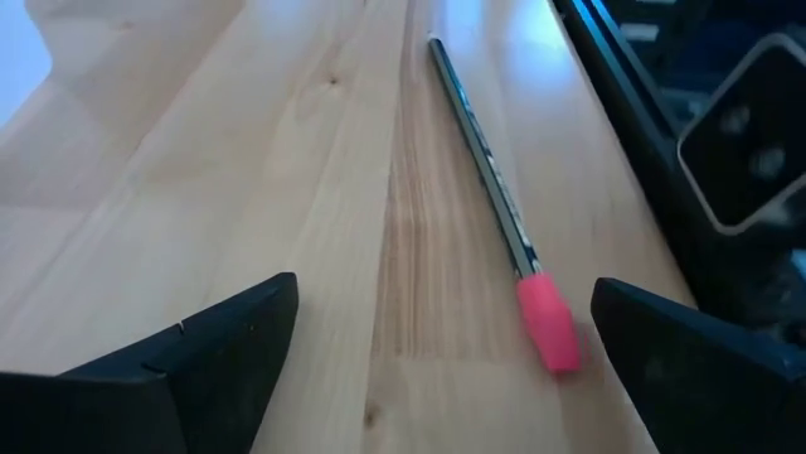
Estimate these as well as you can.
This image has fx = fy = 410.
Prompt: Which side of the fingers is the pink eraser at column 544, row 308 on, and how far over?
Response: 2.7cm to the right

